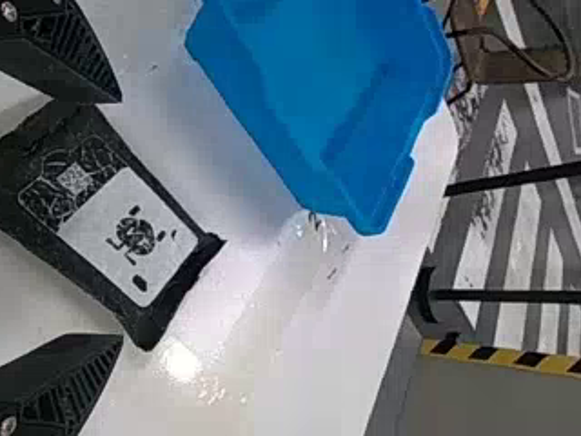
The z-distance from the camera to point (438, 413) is 1.795 metres.
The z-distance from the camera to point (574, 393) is 1.593 metres.
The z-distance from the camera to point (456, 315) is 2.457 metres.
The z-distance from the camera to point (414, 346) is 2.059 metres.
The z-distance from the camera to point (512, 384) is 1.727 metres.
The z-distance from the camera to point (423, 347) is 2.083 metres.
